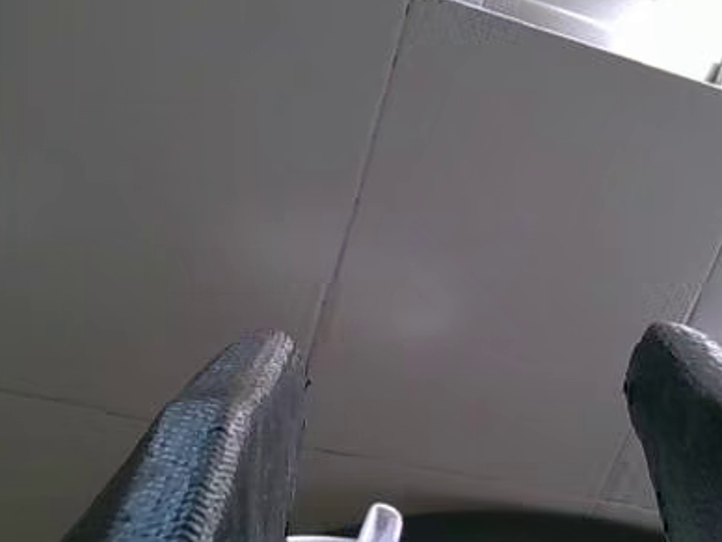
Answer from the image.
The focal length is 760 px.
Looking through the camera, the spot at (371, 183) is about 35.2 cm away.
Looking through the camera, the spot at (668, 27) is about 42.1 cm away.
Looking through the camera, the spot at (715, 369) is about 7.9 cm away.
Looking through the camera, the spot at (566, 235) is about 36.9 cm away.
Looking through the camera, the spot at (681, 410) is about 8.1 cm away.
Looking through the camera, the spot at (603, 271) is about 37.8 cm away.
